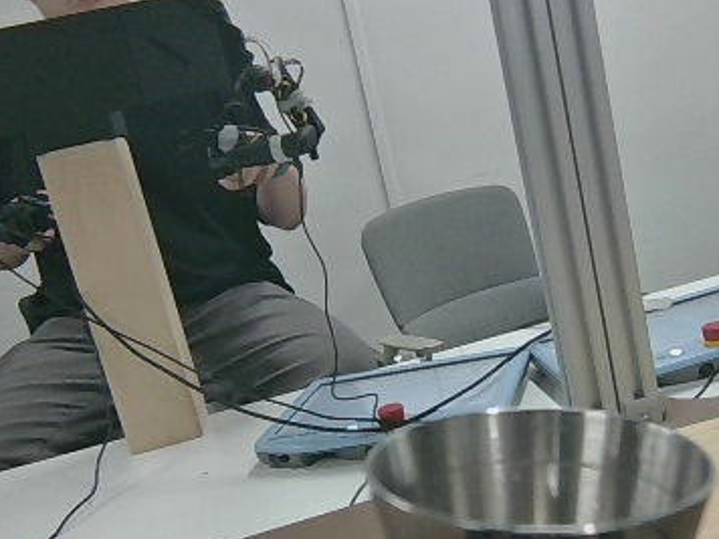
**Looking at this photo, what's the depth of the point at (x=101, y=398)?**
Somewhere near 1489mm.

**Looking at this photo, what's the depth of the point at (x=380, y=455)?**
Somewhere near 153mm.

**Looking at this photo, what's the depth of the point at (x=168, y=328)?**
Somewhere near 1241mm.

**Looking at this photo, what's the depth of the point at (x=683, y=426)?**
Somewhere near 612mm.

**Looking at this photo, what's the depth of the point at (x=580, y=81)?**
Somewhere near 600mm.

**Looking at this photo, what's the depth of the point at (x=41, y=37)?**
Somewhere near 1162mm.

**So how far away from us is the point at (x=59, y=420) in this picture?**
The point at (x=59, y=420) sits about 1427mm away.

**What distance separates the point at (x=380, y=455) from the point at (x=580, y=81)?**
492mm

